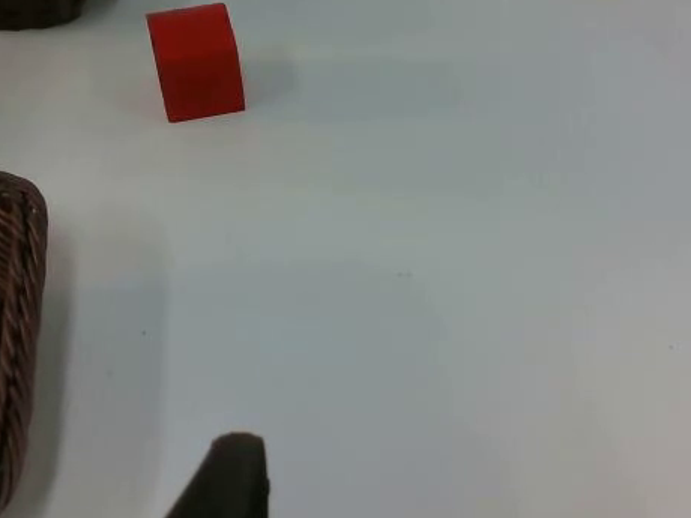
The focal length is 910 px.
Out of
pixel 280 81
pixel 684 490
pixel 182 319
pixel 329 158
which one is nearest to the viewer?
pixel 684 490

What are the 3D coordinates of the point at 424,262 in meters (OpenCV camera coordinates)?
(0.042, 0.002, 0.490)

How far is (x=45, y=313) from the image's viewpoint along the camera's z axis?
0.471 m

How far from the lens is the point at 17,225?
0.427 m

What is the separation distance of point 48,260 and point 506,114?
0.283 meters

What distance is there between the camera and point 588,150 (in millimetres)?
541

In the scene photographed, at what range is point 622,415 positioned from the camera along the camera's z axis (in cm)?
43.1

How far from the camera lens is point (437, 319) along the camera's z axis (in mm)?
466

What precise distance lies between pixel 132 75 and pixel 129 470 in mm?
282

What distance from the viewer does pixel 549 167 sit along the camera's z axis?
534 mm

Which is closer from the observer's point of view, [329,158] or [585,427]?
[585,427]

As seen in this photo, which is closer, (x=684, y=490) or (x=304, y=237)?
(x=684, y=490)

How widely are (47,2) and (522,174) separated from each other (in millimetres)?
327

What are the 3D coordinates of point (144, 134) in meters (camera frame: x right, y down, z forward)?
(-0.123, -0.077, 0.556)

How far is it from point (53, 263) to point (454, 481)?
24.2 cm

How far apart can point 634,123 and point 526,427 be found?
0.222 m

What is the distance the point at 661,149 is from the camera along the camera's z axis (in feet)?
1.775

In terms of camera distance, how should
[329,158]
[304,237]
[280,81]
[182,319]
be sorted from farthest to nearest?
1. [280,81]
2. [329,158]
3. [304,237]
4. [182,319]

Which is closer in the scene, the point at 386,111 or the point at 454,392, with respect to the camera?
the point at 454,392

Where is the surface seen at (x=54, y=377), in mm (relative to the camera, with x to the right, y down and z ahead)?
(-143, 58, 447)

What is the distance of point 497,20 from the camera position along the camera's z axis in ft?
2.041

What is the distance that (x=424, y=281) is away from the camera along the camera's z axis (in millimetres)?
482

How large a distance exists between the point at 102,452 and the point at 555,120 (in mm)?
325
